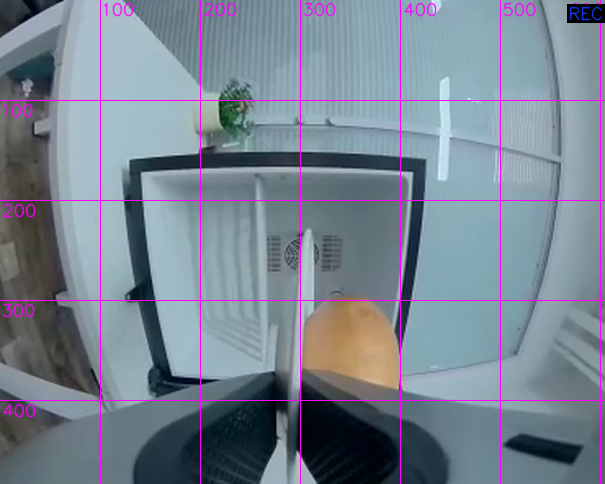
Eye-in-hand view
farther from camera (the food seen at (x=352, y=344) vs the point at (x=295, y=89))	point at (x=295, y=89)
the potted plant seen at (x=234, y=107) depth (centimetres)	65
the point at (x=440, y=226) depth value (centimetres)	90
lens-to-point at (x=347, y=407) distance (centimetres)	7
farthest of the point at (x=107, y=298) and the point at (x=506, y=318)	point at (x=506, y=318)
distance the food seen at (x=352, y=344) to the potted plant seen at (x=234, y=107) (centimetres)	72
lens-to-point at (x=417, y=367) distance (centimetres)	105
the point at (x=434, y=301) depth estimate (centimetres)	98
